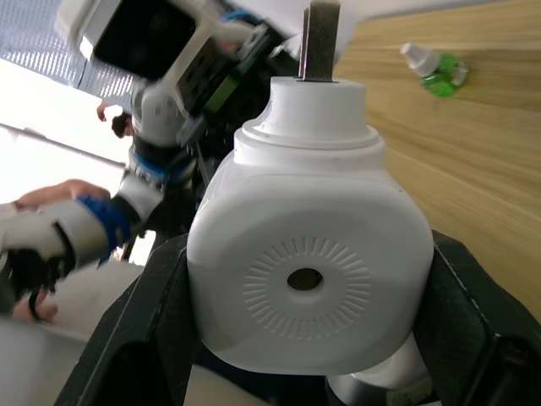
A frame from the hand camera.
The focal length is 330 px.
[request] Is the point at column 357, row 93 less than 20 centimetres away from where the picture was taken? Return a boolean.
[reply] true
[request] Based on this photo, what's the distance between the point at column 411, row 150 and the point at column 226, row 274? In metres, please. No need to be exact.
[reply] roughly 0.41 metres
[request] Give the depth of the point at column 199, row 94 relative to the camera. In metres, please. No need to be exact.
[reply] Estimated at 0.17 metres.
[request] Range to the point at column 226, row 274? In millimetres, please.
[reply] Its depth is about 74 millimetres.
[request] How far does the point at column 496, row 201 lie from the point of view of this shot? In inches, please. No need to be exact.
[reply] Around 12 inches.
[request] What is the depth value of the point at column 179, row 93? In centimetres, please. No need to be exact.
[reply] Around 17 centimetres.
